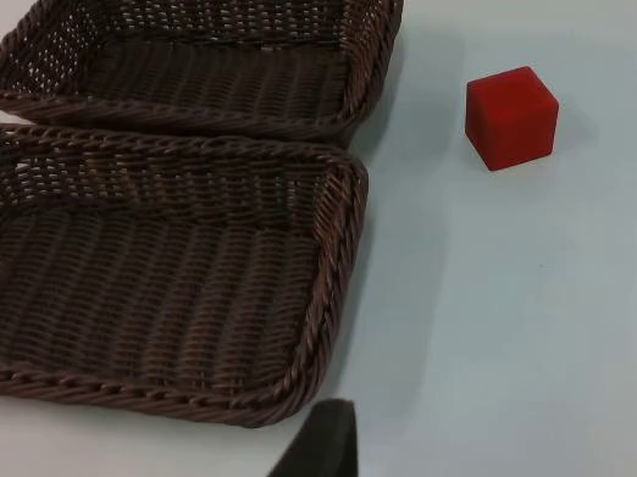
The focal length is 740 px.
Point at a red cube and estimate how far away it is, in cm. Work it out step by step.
Location: (510, 116)
Edges: (465, 131), (558, 105)
Apparent span = sqrt((558 - 465)**2 + (131 - 105)**2) = 97 px
True span ~ 7.3 cm
Distance from the camera = focal length * true span / apparent span = 740 * 7.3 / 97 = 55.7 cm
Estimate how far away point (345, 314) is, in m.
0.47
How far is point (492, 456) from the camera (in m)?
0.40
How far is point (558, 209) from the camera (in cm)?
51.3
